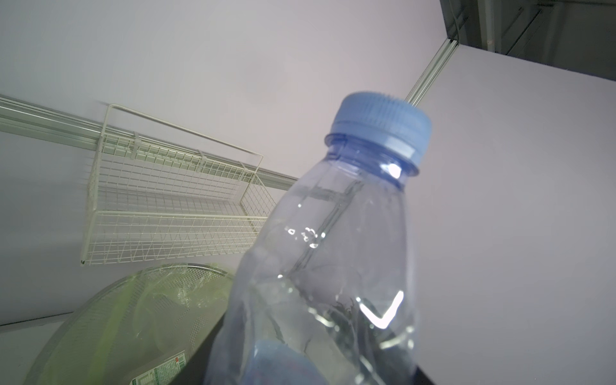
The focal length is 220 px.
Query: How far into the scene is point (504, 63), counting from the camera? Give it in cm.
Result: Point (504, 63) sits about 57.5 centimeters away.
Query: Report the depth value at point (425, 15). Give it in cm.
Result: I'd estimate 55.0 centimeters.
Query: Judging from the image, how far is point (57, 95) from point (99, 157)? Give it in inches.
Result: Somewhere around 3.3 inches.
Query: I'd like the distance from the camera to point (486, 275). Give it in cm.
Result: Depth: 55.0 centimeters.
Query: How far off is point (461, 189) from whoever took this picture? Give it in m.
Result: Point (461, 189) sits about 0.606 meters away.
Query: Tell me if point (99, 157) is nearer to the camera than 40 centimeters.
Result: yes
